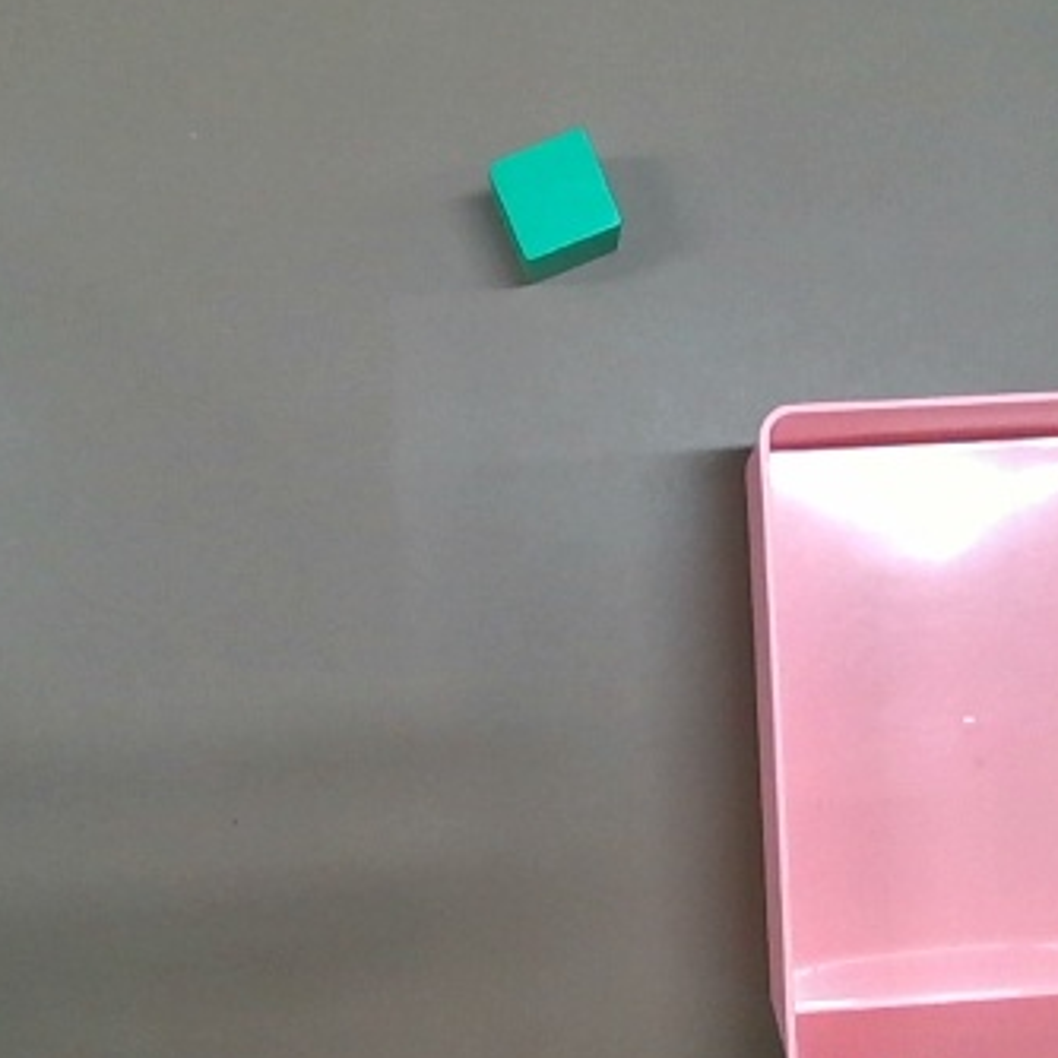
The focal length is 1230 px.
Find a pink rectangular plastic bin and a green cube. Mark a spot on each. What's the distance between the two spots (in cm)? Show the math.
Pink rectangular plastic bin: pixel (1031, 600), depth: about 63.8 cm
Green cube: pixel (552, 194), depth: about 57.2 cm
Offset in the image plane: about 31.0 cm
Depth offset = 63.8 - 57.2 = 6.6 cm
Straight-line distance = sqrt(offset in the image plane^2 + depth offset^2) = sqrt(31.0^2 + 6.6^2) = 31.7 cm
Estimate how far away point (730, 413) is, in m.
0.627
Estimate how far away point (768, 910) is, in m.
0.645
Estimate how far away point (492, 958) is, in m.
0.645
